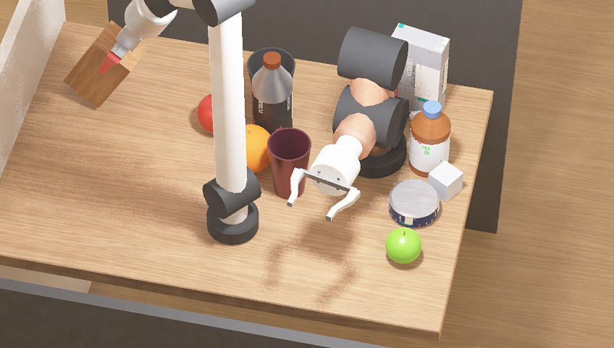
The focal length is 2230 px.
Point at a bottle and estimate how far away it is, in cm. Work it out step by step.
Pixel: (429, 139)
Endpoints: (410, 137), (449, 140)
Size in pixels = √((449 - 410)² + (140 - 137)²) = 39 px
Physical size ≈ 6.6 cm
Depth = focal length · physical size / size in pixels = 2230 · 6.6 / 39 = 377.4 cm
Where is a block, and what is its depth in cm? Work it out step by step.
Pixel: (446, 180)
Endpoints: (436, 167), (457, 192)
Size in pixels = √((457 - 436)² + (192 - 167)²) = 33 px
Physical size ≈ 5.4 cm
Depth = focal length · physical size / size in pixels = 2230 · 5.4 / 33 = 364.9 cm
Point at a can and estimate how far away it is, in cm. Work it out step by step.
Pixel: (413, 203)
Endpoints: (389, 203), (439, 203)
Size in pixels = 439 - 389 = 50 px
Physical size ≈ 8.3 cm
Depth = focal length · physical size / size in pixels = 2230 · 8.3 / 50 = 370.2 cm
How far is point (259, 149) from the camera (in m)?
3.763
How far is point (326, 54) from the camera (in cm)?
441.3
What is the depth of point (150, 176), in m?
3.809
